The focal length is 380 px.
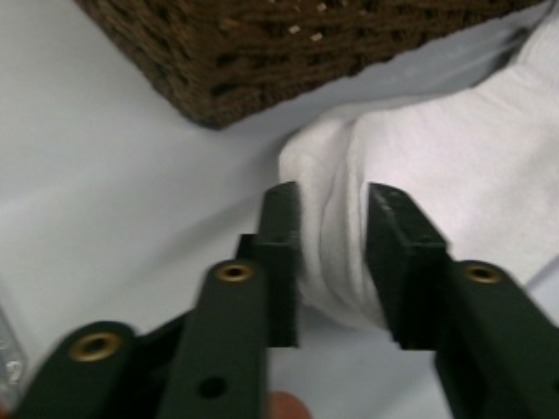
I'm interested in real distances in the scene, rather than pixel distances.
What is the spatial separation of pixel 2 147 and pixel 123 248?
5.6cm

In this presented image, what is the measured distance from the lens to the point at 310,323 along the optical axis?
99 millimetres

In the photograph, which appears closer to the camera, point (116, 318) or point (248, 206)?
point (116, 318)

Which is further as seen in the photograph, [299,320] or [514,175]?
[514,175]

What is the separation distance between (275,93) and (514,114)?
0.398ft

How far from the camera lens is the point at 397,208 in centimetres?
8.6

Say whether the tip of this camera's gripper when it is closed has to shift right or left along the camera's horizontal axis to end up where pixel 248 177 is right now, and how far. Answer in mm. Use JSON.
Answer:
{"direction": "left", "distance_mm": 26}

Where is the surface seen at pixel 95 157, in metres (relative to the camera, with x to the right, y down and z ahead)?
(-0.062, -0.017, 0.130)

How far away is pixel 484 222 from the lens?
0.138 meters

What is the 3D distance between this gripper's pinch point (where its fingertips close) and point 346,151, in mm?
31

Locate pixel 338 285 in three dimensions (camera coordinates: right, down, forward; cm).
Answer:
(1.5, 1.9, 9.4)

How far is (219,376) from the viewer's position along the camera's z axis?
51mm

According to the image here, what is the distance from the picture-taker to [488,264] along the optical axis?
0.233 ft

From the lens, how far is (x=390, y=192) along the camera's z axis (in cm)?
9.4

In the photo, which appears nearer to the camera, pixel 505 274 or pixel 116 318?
pixel 505 274

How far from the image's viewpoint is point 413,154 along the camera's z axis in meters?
0.152

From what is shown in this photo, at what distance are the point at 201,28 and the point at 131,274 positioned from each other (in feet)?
0.243

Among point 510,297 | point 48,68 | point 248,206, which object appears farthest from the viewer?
point 48,68

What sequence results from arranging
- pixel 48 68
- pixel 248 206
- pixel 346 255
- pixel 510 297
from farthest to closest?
pixel 48 68
pixel 248 206
pixel 346 255
pixel 510 297

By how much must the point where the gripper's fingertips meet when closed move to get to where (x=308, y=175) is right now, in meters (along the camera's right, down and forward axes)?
(-0.006, -0.017, 0.001)

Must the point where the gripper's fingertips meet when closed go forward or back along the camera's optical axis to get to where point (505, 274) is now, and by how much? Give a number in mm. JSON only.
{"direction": "back", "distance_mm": 44}

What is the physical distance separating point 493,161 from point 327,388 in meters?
0.124

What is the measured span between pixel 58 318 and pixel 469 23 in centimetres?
26.2

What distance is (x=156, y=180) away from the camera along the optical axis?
129 mm

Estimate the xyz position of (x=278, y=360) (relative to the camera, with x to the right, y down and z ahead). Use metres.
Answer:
(0.000, 0.041, 0.102)

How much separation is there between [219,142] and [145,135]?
0.026 metres

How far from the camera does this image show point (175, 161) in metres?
0.135
